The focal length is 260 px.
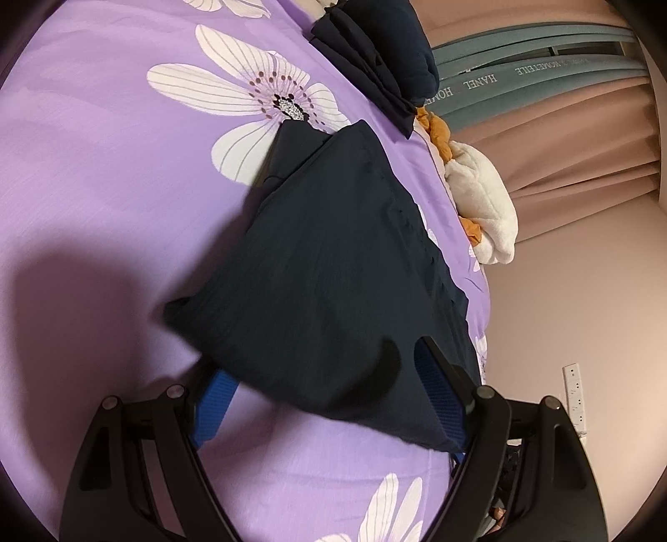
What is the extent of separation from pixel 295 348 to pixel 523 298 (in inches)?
59.04

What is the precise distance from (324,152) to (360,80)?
0.33 m

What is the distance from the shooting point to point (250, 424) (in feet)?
0.31

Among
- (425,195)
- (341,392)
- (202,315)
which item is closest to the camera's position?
(202,315)

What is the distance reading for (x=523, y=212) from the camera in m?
1.21

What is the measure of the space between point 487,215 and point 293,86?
71.8cm

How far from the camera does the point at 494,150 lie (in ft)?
3.37

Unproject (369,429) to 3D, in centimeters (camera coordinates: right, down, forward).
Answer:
(2.6, 11.5, 16.1)

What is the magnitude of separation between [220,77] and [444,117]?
123.8 centimetres

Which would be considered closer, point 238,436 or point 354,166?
point 238,436

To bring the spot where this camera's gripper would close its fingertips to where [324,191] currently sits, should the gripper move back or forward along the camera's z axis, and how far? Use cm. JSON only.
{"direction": "forward", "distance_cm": 2.7}

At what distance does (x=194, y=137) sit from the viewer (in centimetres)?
11.0

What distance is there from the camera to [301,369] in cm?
9.7

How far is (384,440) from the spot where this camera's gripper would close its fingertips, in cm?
11.7

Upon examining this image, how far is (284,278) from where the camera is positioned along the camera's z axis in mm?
108

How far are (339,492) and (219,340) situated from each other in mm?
128

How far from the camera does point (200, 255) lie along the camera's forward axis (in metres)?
0.10

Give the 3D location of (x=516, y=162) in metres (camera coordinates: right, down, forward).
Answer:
(0.984, -0.590, 1.024)

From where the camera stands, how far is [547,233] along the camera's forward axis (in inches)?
48.85

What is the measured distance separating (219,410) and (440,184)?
2.078 ft

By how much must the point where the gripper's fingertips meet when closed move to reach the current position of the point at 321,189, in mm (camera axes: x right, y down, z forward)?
(-8, -87, 25)

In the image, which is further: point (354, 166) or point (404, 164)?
point (404, 164)

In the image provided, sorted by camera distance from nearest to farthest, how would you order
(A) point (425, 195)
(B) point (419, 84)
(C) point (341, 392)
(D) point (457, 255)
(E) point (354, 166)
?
(C) point (341, 392) < (E) point (354, 166) < (B) point (419, 84) < (A) point (425, 195) < (D) point (457, 255)

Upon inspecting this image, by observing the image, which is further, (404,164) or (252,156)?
(404,164)

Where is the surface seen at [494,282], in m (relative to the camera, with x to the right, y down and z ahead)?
(0.975, 0.065, 1.334)

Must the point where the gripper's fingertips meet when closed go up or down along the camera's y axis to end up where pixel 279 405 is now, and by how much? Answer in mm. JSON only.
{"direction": "down", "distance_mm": 30}

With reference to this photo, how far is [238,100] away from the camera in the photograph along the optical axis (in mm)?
146
